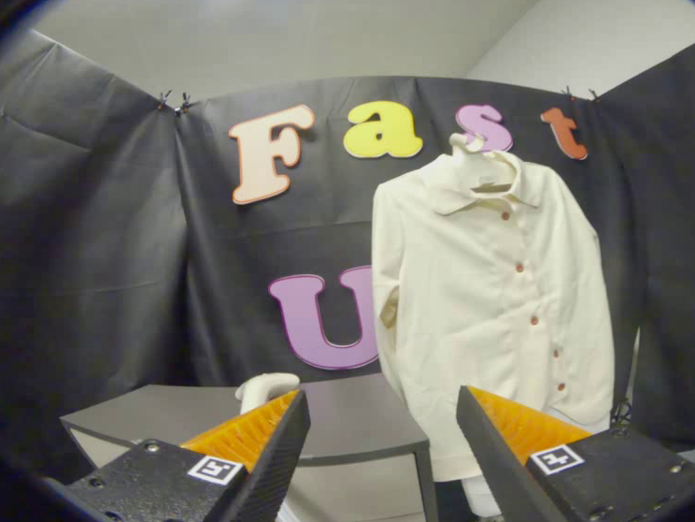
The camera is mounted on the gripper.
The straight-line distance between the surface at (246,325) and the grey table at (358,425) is 526mm.
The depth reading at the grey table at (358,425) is 336mm.
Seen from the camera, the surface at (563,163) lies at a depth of 915mm.
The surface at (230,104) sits 860mm from the camera.
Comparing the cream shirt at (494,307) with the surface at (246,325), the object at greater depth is the surface at (246,325).
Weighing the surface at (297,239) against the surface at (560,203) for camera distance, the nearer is the surface at (560,203).
